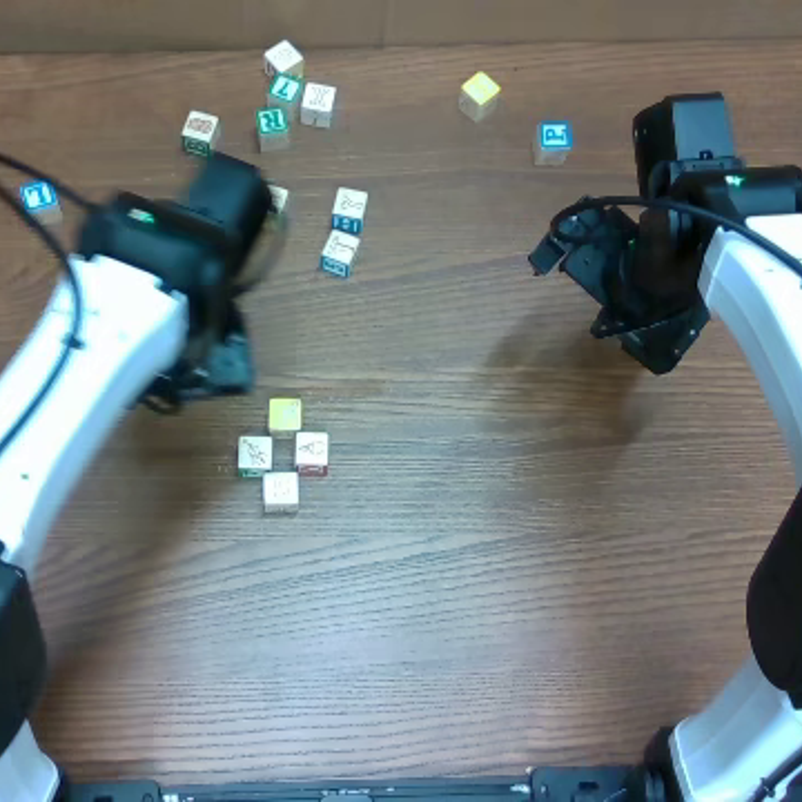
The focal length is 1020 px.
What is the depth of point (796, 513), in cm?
47.9
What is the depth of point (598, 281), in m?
0.775
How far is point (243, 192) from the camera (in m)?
0.635
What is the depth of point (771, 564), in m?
0.507
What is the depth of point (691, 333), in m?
0.801
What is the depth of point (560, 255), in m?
0.802
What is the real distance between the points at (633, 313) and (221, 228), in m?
0.360
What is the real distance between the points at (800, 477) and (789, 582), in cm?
5.5
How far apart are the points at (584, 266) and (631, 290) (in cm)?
5.0
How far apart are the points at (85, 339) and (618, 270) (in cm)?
42.0
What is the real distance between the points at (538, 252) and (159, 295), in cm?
38.2
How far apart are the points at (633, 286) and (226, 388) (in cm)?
30.2
